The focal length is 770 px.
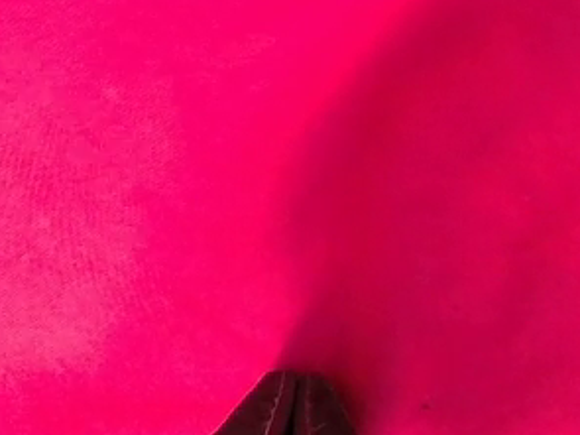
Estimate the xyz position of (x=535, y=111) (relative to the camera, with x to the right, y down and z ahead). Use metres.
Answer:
(0.040, -0.017, 0.126)

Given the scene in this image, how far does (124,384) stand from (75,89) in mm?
58

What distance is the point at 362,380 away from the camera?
0.470ft

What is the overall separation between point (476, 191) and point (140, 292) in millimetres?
67

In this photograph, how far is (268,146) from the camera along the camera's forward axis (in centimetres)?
14.0

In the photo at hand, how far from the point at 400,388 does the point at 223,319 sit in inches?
1.43

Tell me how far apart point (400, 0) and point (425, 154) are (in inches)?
0.99

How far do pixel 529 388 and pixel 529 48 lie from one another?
0.059m

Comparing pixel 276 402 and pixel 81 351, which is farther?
pixel 81 351

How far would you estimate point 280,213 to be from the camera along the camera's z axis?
14.3cm

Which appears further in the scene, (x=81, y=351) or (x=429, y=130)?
(x=81, y=351)

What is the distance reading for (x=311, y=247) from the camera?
0.470 ft

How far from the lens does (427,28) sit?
127 millimetres

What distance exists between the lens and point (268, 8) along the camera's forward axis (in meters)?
0.134

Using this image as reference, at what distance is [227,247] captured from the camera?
0.147 m

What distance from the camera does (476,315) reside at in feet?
0.445

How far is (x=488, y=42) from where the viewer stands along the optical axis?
0.410 feet

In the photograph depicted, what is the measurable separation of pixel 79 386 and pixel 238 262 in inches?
1.73

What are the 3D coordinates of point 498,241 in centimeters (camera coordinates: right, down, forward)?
(3.6, 0.4, 13.3)

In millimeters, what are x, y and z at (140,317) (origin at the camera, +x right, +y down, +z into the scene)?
(-29, 20, 151)
